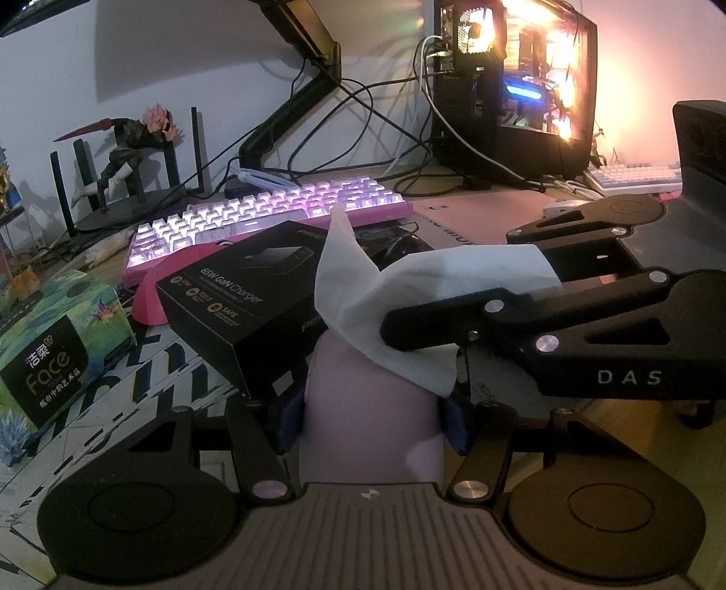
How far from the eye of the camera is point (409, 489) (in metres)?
0.063

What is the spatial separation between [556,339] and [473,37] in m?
0.671

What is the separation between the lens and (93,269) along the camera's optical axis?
0.294 metres

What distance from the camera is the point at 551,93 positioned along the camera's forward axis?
569mm

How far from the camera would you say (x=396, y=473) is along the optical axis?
0.333 ft

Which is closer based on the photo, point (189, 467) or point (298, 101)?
point (189, 467)

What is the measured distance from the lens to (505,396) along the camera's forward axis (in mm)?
169

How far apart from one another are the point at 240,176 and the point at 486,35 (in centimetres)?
50.7

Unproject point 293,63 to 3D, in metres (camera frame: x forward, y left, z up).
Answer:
(0.485, 0.143, 0.452)

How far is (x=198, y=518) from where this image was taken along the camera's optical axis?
1.89 inches

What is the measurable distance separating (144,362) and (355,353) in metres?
0.152

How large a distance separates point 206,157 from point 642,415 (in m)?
0.680

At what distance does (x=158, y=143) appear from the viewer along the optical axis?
17.27 inches

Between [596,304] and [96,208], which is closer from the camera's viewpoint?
[596,304]

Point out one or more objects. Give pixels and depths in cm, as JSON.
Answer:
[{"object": "glowing computer tower", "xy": [513, 86], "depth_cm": 50.8}, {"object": "rounded plastic container", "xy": [370, 422], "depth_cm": 11.1}, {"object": "crumpled white paper tissue", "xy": [409, 295], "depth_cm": 11.9}, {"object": "printed desk mat", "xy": [150, 377], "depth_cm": 17.3}, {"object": "dark action figurine", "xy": [127, 154], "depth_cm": 38.6}, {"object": "black cardboard charger box", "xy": [245, 295], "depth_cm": 18.0}]

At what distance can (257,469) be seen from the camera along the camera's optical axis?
67 millimetres

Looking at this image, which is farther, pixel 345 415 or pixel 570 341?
pixel 345 415

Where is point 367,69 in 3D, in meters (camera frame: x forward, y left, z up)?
(0.546, 0.009, 0.477)
